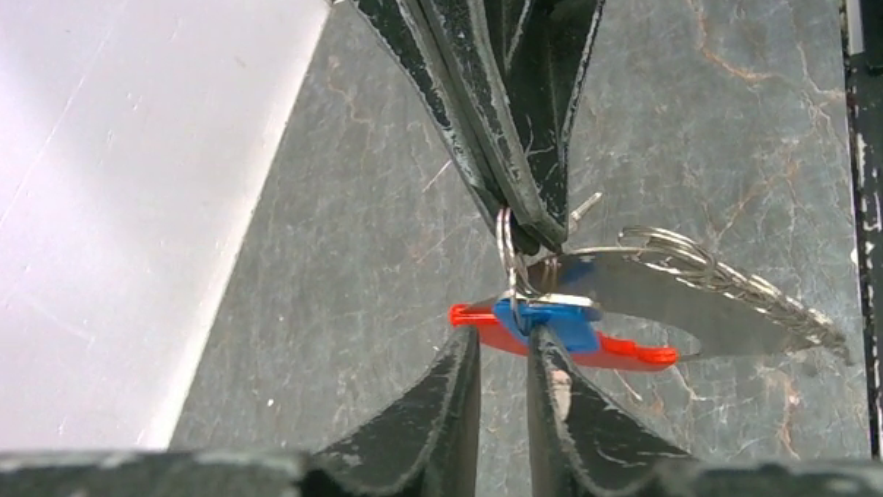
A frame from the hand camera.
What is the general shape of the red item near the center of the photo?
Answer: Long, narrow and slightly curved
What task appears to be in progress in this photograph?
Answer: Grippers appear to be grasping or handling a small bundle of objects joined by metal rings.
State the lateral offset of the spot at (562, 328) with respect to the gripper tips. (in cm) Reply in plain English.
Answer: I'd say 1.4 cm to the right.
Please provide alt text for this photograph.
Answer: Dark, worn gripper fingers surround a cluster of metal rings with blue and red parts above a gray, veined surface.
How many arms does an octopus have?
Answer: Eight arms
